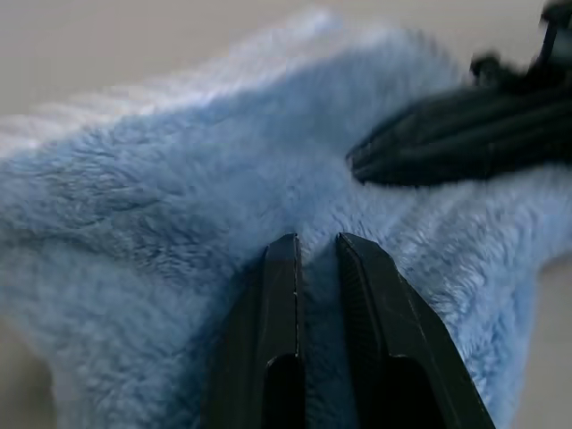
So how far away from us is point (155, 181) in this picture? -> 3.3 inches
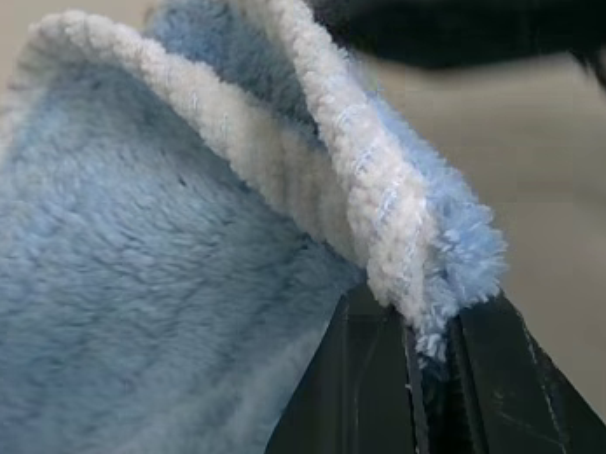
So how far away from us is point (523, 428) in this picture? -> 2.5 inches
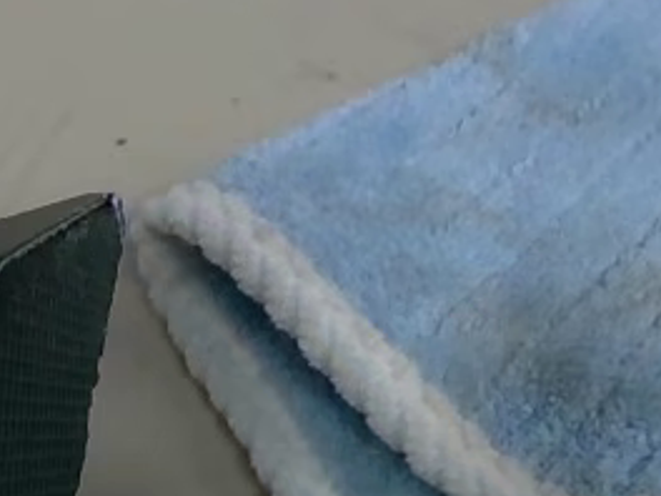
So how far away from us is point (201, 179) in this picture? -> 6.2 inches
